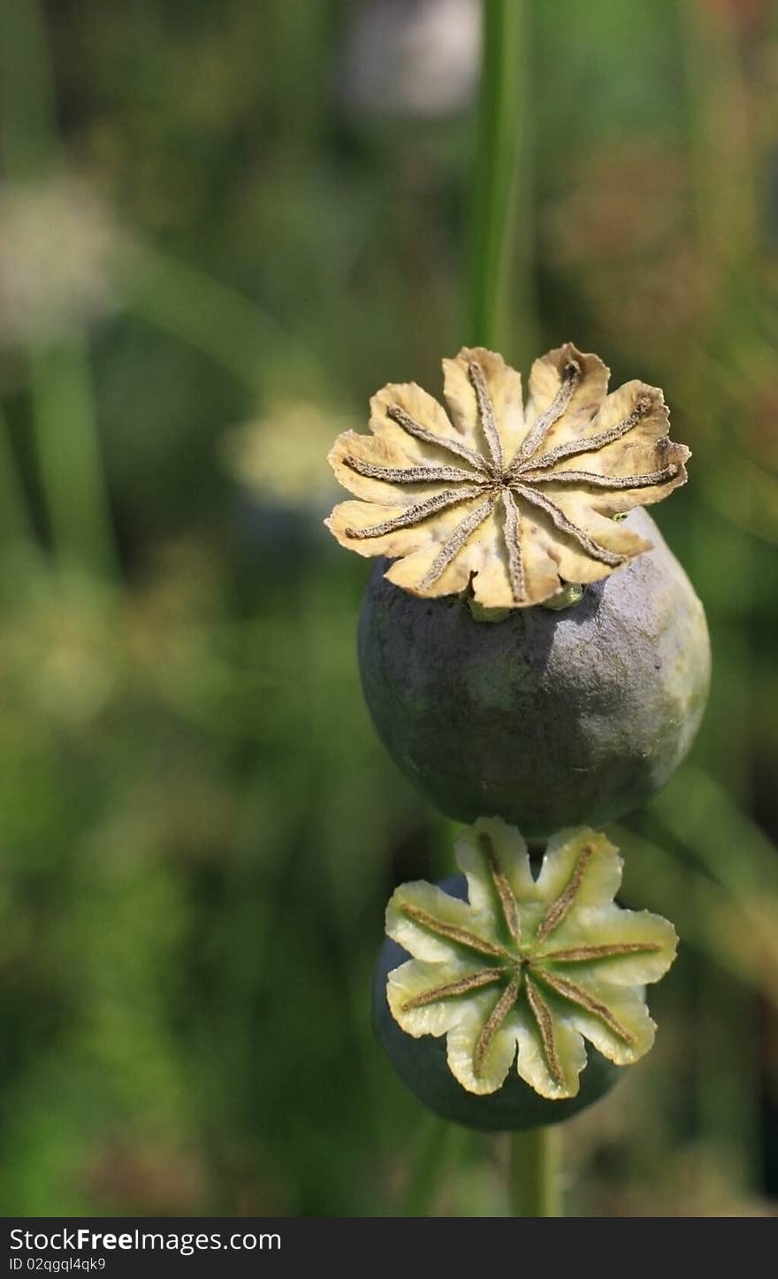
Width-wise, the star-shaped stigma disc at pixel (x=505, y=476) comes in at 3.0 cm.
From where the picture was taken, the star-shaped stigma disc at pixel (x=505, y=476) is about 19.3 cm away.
